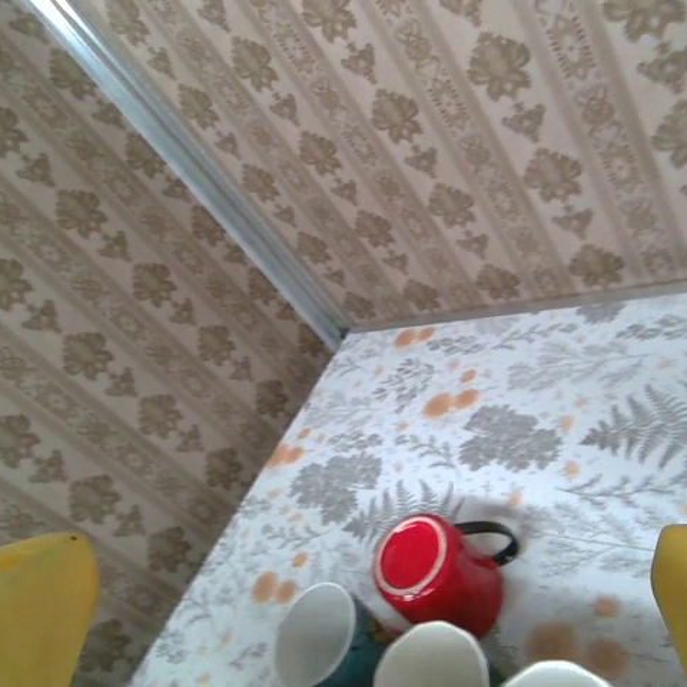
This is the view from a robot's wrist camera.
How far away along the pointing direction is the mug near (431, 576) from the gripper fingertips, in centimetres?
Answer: About 25.1 cm
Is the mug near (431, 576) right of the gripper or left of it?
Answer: Right
